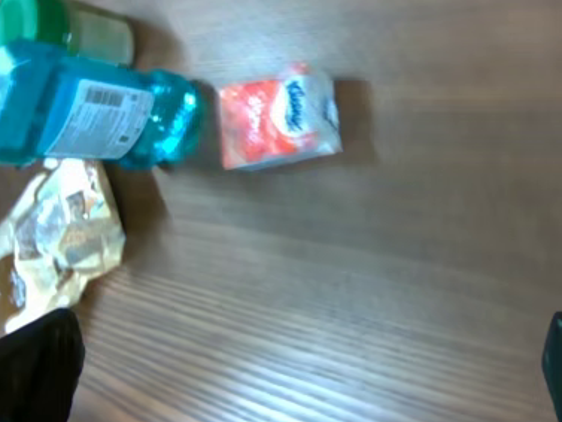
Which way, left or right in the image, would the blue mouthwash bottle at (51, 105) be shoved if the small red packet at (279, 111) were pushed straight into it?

left

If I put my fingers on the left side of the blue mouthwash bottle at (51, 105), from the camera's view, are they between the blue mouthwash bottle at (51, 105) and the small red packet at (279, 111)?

no

